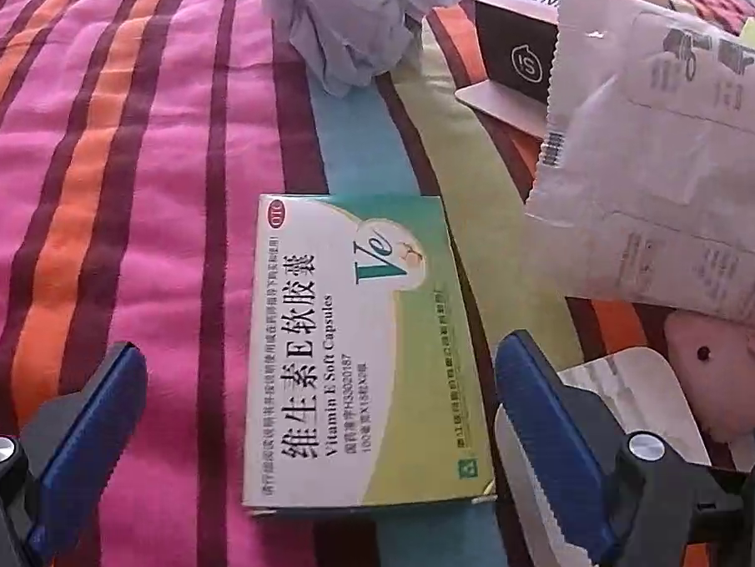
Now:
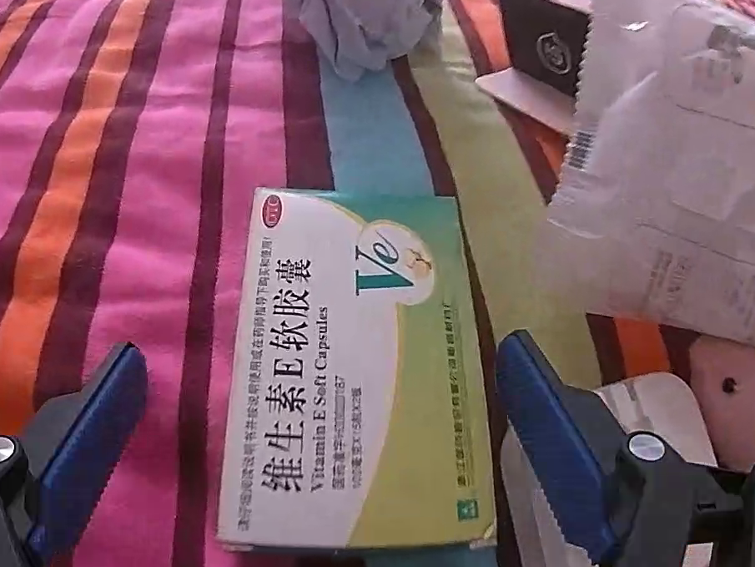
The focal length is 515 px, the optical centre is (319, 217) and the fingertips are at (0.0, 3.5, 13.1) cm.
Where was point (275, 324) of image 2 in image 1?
[285, 312]
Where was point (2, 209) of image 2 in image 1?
[16, 223]
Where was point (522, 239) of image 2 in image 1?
[504, 235]
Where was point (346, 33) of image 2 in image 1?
[334, 53]
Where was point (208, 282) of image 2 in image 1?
[216, 283]
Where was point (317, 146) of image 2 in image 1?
[311, 158]
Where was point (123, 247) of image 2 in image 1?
[136, 254]
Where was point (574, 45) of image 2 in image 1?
[544, 55]
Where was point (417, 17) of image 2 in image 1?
[399, 36]
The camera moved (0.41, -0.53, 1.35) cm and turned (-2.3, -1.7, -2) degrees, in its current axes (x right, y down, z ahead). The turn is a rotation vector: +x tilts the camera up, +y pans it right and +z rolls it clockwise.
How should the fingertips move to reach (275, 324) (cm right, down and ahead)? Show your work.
Match in image 1: (285, 312)
Lens distortion: small
Without the rotation = (285, 312) rotated by (2.3, 1.7, 2) degrees = (298, 290)
Shift in y = 290 − 324 = -34 px
Pixels from centre = 290 − 217 = 73 px
Depth = (focal length × move down − pixels from centre × move ahead) / shift = (515 × (-0.53) − 73 × 1.35) / (-34) = (-272.95 − 98.55) / (-34) = -371.5 / (-34) = 10.9 cm
Right of the camera = (x − centre x) × depth / focal length = (275 − 319) × 10.9 / 515 = -0.9 cm
Down from the camera = (y − centre y) × depth / focal length = (324 − 217) × 10.9 / 515 = 2.3 cm
Offset = (right, down, depth) − fingertips = (-0.9, 2.3, 10.9) − (0.0, 3.5, 13.1) = (-0.9, -1.2, -2.2) cm
Between the fingers? maybe
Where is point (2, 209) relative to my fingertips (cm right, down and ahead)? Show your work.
Match in image 1: (16, 223)
Lens distortion: too large to triangulate
Depth ≈ 14.7 cm
Right of the camera ≈ -10.5 cm
Down from the camera ≈ -0.3 cm
Offset = (right, down, depth) − fingertips = (-10.5, -0.3, 14.7) − (0.0, 3.5, 13.1) = (-10.5, -3.8, 1.6) cm
Between the fingers? no
